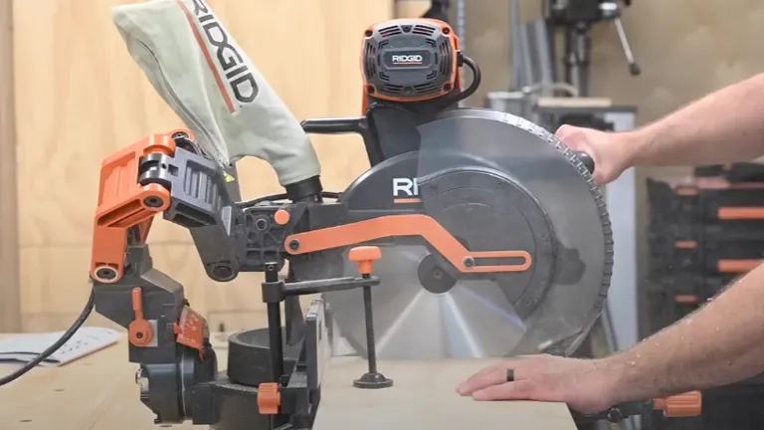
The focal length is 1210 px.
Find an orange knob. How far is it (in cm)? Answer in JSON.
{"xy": [139, 323], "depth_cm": 118.9}
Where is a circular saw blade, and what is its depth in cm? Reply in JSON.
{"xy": [503, 222], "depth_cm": 119.2}
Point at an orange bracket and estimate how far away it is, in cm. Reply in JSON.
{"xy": [404, 230], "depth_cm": 119.1}
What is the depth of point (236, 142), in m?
1.234
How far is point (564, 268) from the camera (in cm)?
120.2
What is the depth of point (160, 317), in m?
1.196
